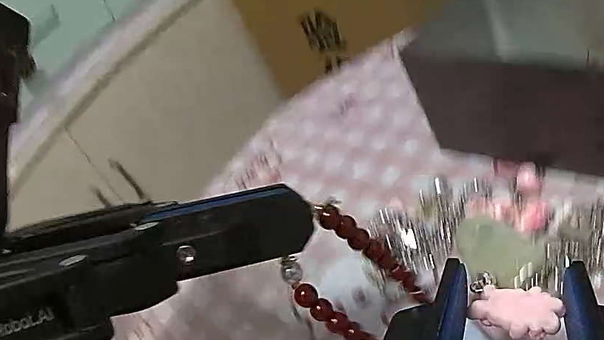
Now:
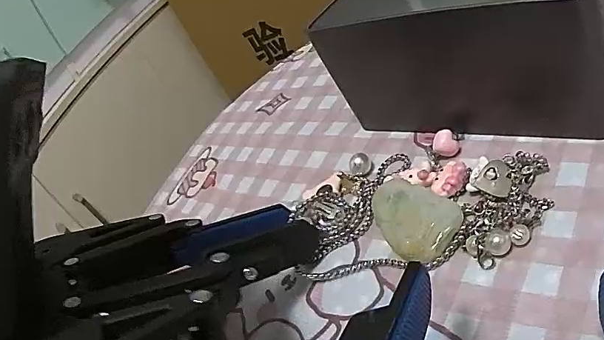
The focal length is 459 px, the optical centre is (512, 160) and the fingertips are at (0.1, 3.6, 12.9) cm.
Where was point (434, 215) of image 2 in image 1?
[518, 254]
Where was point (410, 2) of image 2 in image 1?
[498, 37]
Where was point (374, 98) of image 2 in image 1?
[458, 126]
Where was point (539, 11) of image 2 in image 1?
out of view
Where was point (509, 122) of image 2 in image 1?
[591, 165]
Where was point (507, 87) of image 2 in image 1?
[593, 136]
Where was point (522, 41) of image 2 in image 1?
out of view
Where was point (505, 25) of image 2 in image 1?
[600, 86]
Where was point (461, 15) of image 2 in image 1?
[559, 73]
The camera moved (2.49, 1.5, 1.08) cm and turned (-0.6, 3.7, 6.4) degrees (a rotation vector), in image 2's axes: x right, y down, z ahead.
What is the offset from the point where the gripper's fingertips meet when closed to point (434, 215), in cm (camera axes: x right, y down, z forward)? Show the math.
In image 1: (518, 254)
Lens distortion: small
With the camera's turn undone = (518, 254) rotated by (0.6, -3.7, -6.4) degrees = (499, 249)
Shift in x = 499 − 434 = 65 px
Pixels from centre = 499 − 512 = -13 px
Depth = (focal length × move right − pixels from centre × move ahead) ÷ shift = (459 × 2.49 − (-13) × 1.08) ÷ 65 = (1142.91 − (-14.04)) ÷ 65 = 1156.95 ÷ 65 = 17.8 cm
Right of the camera = (x − centre x) × depth ÷ focal length = (434 − 512) × 17.8 ÷ 459 = -3.0 cm
Down from the camera = (y − centre y) × depth ÷ focal length = (215 − 160) × 17.8 ÷ 459 = 2.1 cm
From the fingertips = (right, down, depth) − fingertips = (-3.0, 2.1, 17.8) − (0.1, 3.6, 12.9) = (-3.1, -1.5, 4.9) cm
Between the fingers? no
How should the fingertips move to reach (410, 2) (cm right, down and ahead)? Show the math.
In image 1: (498, 37)
Lens distortion: too large to triangulate
Estimated depth ≈ 18.0 cm
Right of the camera ≈ -4.3 cm
Down from the camera ≈ -6.6 cm
From the fingertips = (right, down, depth) − fingertips = (-4.3, -6.6, 18.0) − (0.1, 3.6, 12.9) = (-4.4, -10.2, 5.1) cm
Between the fingers? no
